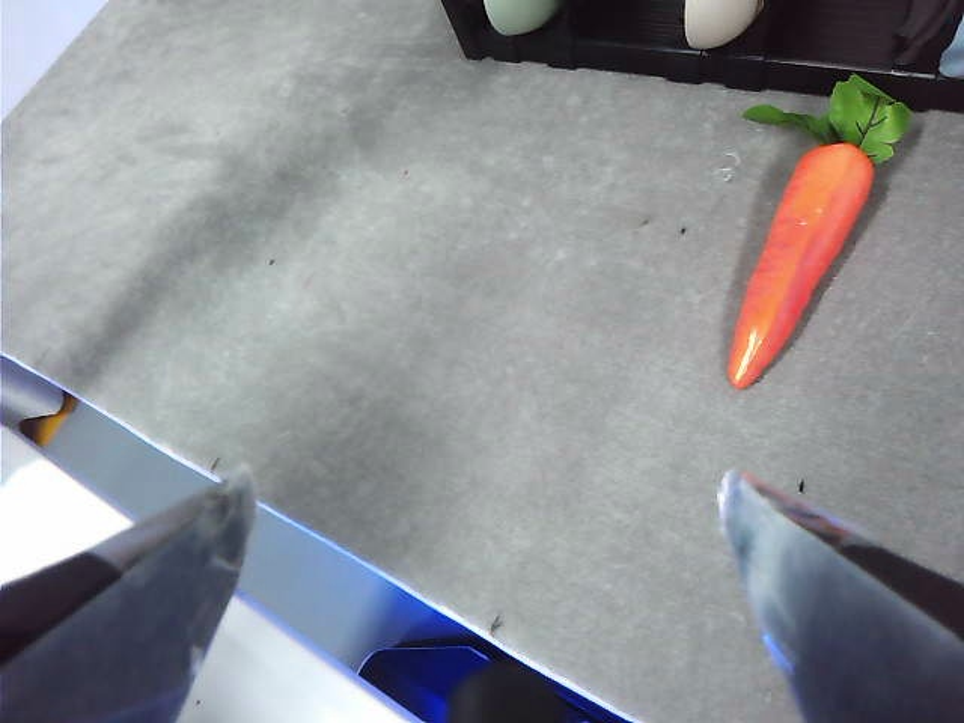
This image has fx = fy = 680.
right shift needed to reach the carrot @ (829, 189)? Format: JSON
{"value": true}
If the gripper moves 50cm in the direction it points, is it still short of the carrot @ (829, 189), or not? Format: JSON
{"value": false}
